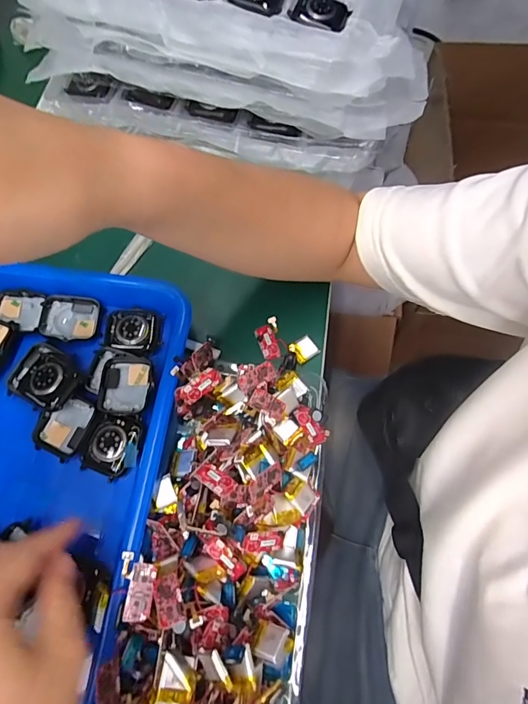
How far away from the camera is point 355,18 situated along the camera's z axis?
0.319m

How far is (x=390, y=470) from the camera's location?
0.416 m

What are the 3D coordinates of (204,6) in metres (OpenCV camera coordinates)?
(-0.047, -0.278, 0.329)

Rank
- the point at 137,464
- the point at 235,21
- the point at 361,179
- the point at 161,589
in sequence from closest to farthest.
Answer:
the point at 161,589 < the point at 137,464 < the point at 235,21 < the point at 361,179

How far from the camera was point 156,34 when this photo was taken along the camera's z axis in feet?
1.106

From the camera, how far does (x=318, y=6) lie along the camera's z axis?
0.320m

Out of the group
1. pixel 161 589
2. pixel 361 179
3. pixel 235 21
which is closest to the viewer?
pixel 161 589

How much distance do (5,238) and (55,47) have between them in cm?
35.7

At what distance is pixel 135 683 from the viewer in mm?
248

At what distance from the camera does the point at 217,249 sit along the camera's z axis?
235 mm

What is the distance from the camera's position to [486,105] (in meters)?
0.796

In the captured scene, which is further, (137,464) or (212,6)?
(212,6)

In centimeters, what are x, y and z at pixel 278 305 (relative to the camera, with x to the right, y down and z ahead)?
(1.2, -4.0, 35.2)

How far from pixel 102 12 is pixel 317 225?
270 millimetres

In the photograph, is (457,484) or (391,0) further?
(391,0)

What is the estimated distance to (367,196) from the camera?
294mm

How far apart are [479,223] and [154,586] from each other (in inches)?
11.02

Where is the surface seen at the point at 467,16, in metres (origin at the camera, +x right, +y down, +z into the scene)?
(0.430, -0.709, 0.860)

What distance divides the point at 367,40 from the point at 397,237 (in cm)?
17.2

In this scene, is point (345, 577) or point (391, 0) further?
point (345, 577)

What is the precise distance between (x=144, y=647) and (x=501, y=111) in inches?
39.65

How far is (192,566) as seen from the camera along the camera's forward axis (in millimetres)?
265

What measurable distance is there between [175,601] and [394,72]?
408 millimetres
